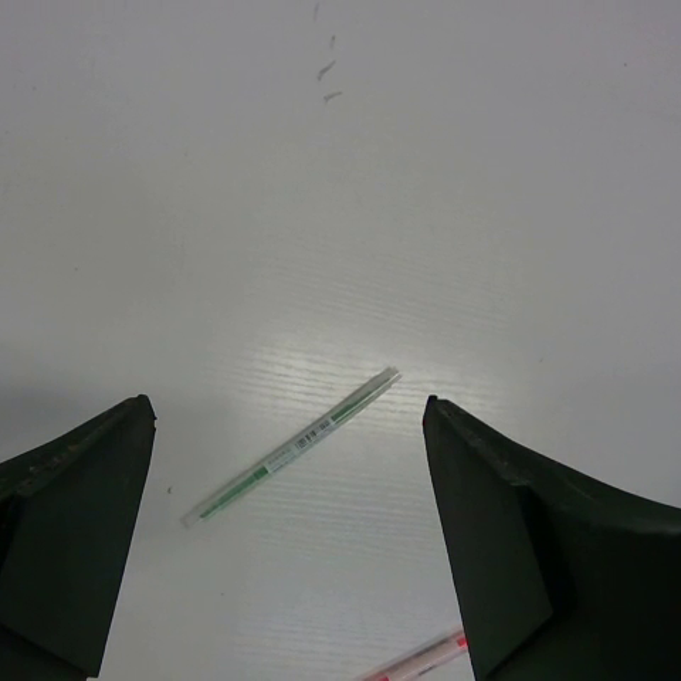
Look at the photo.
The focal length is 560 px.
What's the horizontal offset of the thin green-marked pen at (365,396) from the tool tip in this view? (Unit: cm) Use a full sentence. The left/right displacement of the thin green-marked pen at (365,396) relative to the tool tip is 4 cm right.
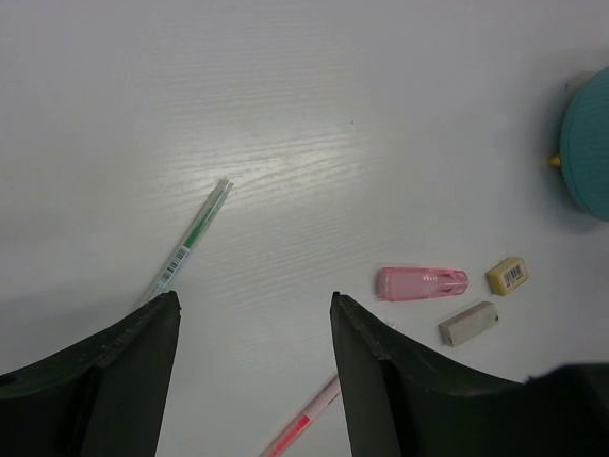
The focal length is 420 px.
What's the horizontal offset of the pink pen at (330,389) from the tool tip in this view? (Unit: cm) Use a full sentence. The left/right displacement of the pink pen at (330,389) relative to the tool tip is 5 cm right.
